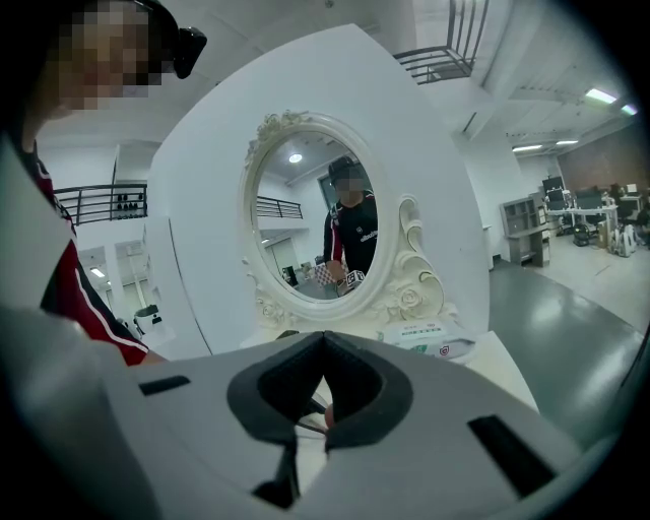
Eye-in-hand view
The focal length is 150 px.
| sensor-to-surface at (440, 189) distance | 12.0 inches |
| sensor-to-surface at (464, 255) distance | 12.1 inches |
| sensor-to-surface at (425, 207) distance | 12.9 inches |
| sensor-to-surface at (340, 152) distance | 15.1 inches |
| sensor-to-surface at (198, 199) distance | 28.8 inches |
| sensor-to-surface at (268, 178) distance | 20.4 inches |
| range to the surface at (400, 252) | 13.4 inches |
